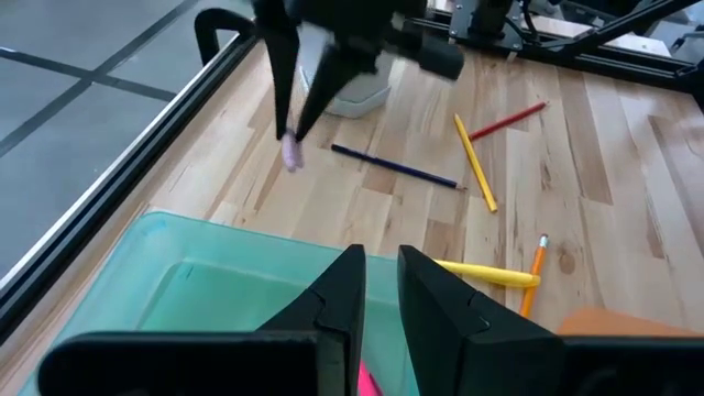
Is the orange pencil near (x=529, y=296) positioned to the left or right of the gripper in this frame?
right
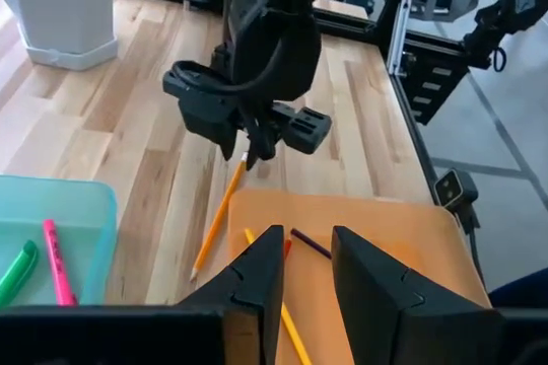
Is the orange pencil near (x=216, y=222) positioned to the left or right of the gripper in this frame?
left
